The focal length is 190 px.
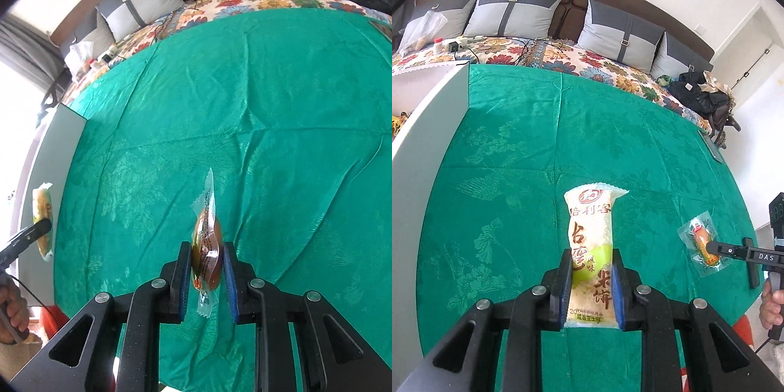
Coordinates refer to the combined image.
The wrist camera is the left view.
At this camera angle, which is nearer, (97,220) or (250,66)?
(250,66)

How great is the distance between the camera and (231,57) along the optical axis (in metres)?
0.234

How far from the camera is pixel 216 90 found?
8.84 inches

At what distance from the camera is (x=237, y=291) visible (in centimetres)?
7.2

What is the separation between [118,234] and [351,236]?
0.264 m

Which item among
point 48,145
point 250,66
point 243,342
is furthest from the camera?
point 48,145

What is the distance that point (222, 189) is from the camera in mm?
181

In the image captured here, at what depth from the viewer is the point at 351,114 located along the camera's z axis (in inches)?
5.23

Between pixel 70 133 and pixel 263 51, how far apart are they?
18.06 inches

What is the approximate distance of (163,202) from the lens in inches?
8.29

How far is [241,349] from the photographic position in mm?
126

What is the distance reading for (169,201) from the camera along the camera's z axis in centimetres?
20.7

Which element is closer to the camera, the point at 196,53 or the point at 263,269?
the point at 263,269

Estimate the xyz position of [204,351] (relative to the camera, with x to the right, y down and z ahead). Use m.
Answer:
(0.007, 0.159, 0.140)

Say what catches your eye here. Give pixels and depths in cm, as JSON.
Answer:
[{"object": "brown-orange snack", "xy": [206, 250], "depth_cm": 10.8}]

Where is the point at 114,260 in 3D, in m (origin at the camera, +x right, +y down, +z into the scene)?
(-0.111, 0.087, 0.225)

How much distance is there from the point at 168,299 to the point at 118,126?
0.323 m

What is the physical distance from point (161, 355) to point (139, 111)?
370mm
